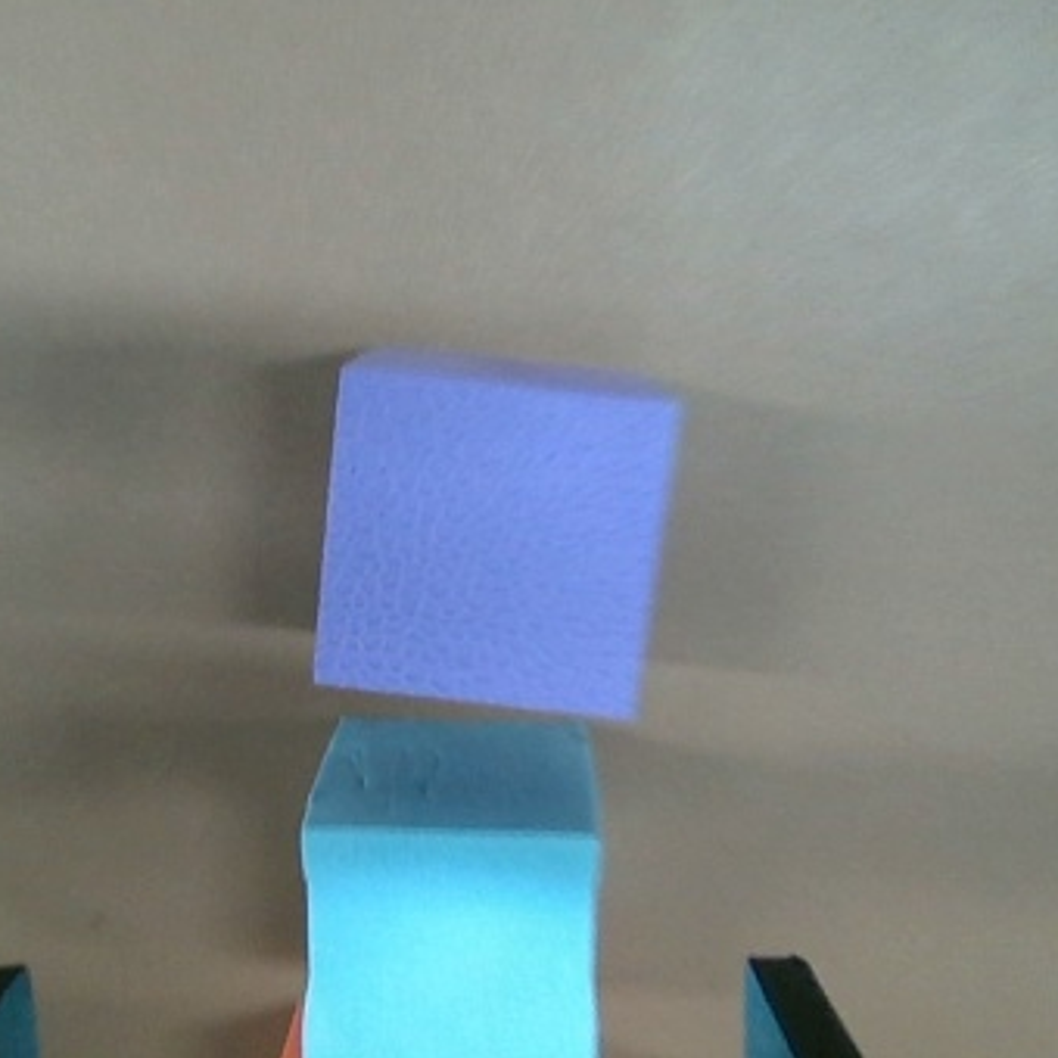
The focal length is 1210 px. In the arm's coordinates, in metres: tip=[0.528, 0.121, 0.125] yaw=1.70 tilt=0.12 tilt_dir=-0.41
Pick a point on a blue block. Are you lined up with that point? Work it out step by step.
Blue block: at (449, 947)
Where the gripper would land: (432, 784)
Offset right in the image: about 0.004 m
Offset up in the image: about -0.027 m
Image right, in the arm's axes = (cos(yaw), sin(yaw)) = (cos(1.70), sin(1.70)) = (-0.129, 0.992)
Image up, in the arm's axes = (-sin(yaw), cos(yaw)) = (-0.992, -0.129)
Move = offset right * image right + offset up * image up = 0.004 * (-0.129, 0.992) + (-0.027) * (-0.992, -0.129) = (0.026, 0.007) m
Target = tip + move = (0.528, 0.121) + (0.026, 0.007) = (0.554, 0.128) m
Length of the move = sqrt(0.026^2 + 0.007^2) = 0.027 m
Lined up (within 0.02 m)? 0.027 >= 0.02, so no
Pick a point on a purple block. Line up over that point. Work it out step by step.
Purple block: at (496, 536)
Where the gripper would land: (432, 784)
Offset right in the image: about 0.012 m
Offset up in the image: about 0.048 m
Image right, in the arm's axes = (cos(yaw), sin(yaw)) = (cos(1.70), sin(1.70)) = (-0.129, 0.992)
Image up, in the arm's axes = (-sin(yaw), cos(yaw)) = (-0.992, -0.129)
Move = offset right * image right + offset up * image up = 0.012 * (-0.129, 0.992) + 0.048 * (-0.992, -0.129) = (-0.049, 0.006) m
Target = tip + move = (0.528, 0.121) + (-0.049, 0.006) = (0.479, 0.127) m
Length of the move = sqrt((-0.049)^2 + 0.006^2) = 0.049 m
Lined up to begin with (within 0.02 m)? 0.049 >= 0.02, so no
